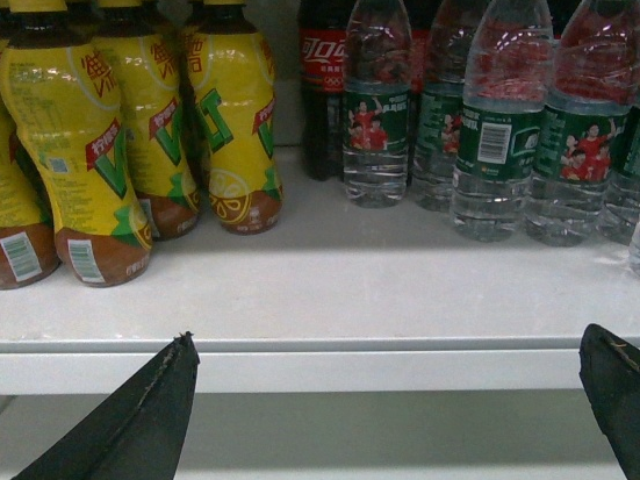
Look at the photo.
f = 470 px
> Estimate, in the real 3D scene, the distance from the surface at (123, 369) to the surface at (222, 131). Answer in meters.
I get 0.191 meters.
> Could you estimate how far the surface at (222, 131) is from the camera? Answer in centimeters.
37.8 centimeters.
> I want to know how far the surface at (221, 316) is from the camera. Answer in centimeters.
Roughly 32.9 centimeters.
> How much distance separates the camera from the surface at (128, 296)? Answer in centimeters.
It's 35.2 centimeters away.
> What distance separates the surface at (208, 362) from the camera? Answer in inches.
The surface at (208, 362) sits about 12.0 inches away.
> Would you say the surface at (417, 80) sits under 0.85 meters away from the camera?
yes
